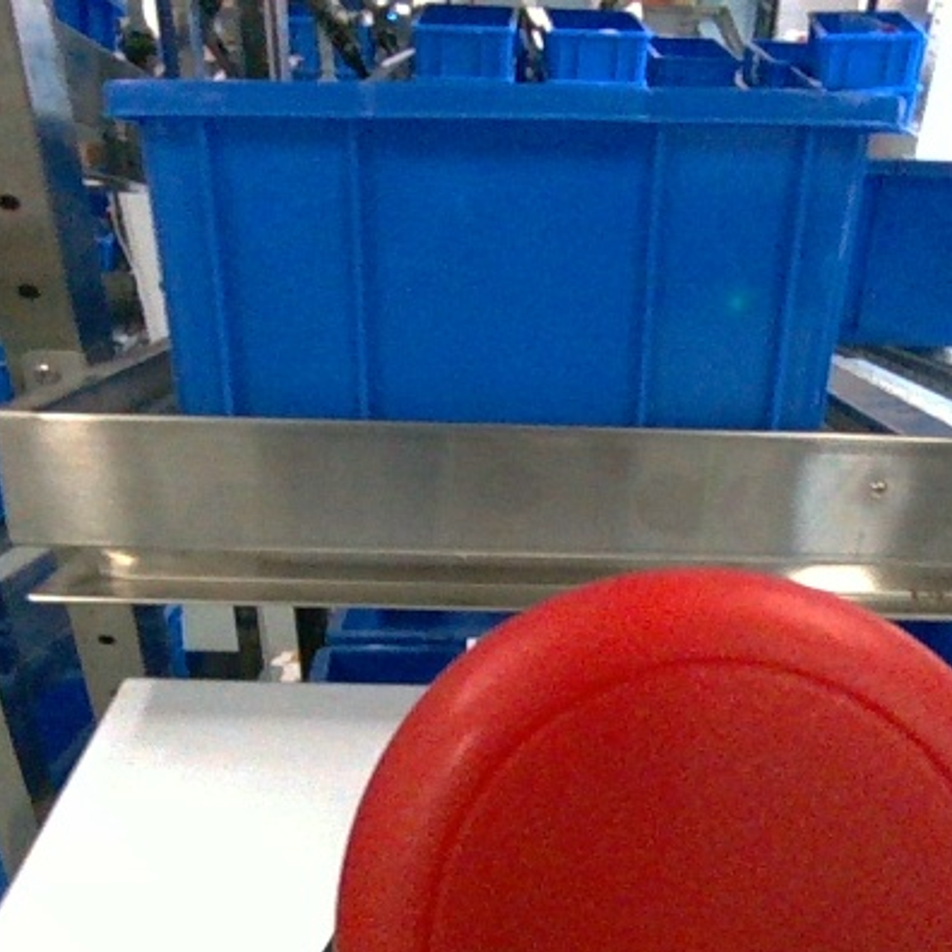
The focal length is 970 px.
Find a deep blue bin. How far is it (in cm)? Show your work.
Pixel: (537, 253)
Endpoints: (161, 245), (848, 261)
Apparent size = √((848 − 161)² + (261 − 245)²) = 687 px
Physical size ≈ 32.0 cm
Distance = focal length × physical size / apparent size = 970 × 32.0 / 687 = 45.2 cm
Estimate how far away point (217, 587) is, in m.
0.52
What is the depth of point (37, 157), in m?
0.52
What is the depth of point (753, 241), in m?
0.44
